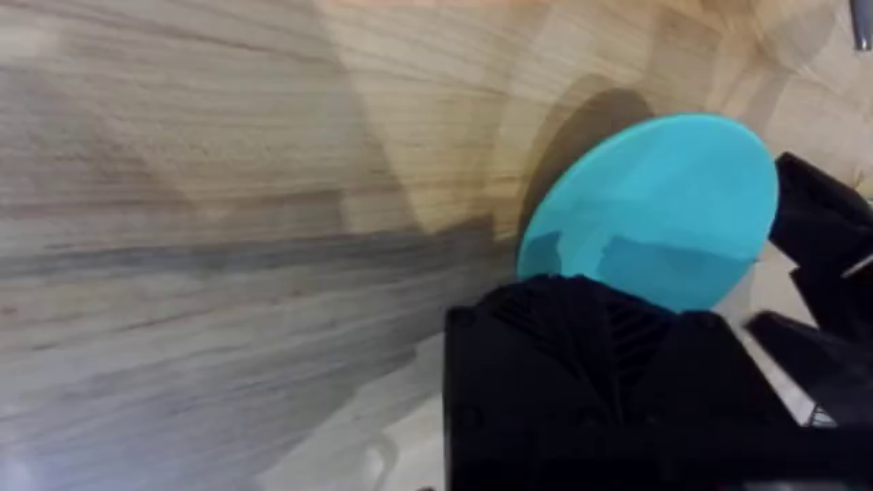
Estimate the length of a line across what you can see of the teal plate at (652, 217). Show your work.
Actual span: about 8.0 cm
Edge pixels: (556, 183), (768, 229)
Apparent span = sqrt((768 - 556)^2 + (229 - 183)^2) = 217 px
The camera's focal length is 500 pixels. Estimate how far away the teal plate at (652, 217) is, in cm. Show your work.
Depth = focal length * actual span / apparent span = 500 * 8.0 / 217 = 18.4 cm
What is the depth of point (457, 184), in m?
0.17
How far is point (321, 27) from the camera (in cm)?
11.9
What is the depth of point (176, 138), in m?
0.11
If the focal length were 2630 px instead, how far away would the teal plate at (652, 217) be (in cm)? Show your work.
Depth = focal length * actual span / apparent span = 2630 * 8.0 / 217 = 97.0 cm
